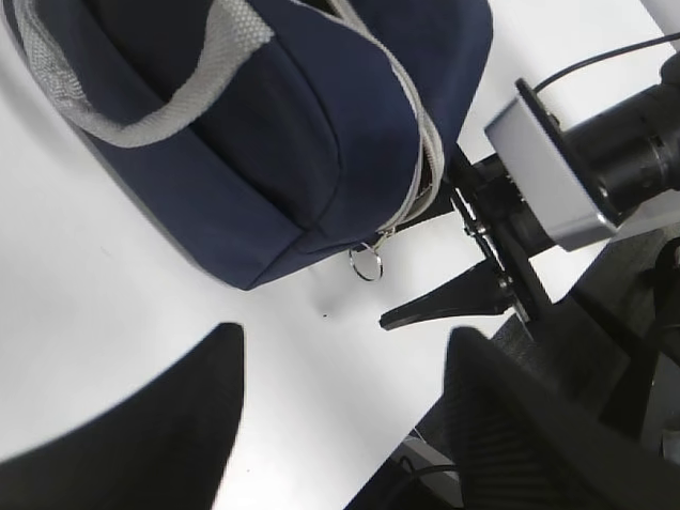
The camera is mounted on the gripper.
nearer the camera? the surface at (375,276) or the surface at (64,286)
Options: the surface at (375,276) | the surface at (64,286)
the surface at (64,286)
Please tell me the depth of the surface at (11,142) as seen from the camera.
Options: 15 centimetres | 31 centimetres | 45 centimetres | 22 centimetres
31 centimetres
How far away from the viewer does the surface at (88,447) sit?
Options: 7 centimetres | 14 centimetres
7 centimetres
Estimate the distance between the camera and the surface at (445,223).
Options: 19 centimetres | 41 centimetres
41 centimetres
Find which of the surface at (509,401) and the surface at (130,273) lies farther from the camera.
Options: the surface at (509,401) | the surface at (130,273)
the surface at (130,273)
The surface at (130,273) from the surface at (11,142), distance?
Options: 6 centimetres | 10 centimetres | 3 centimetres | 2 centimetres
10 centimetres
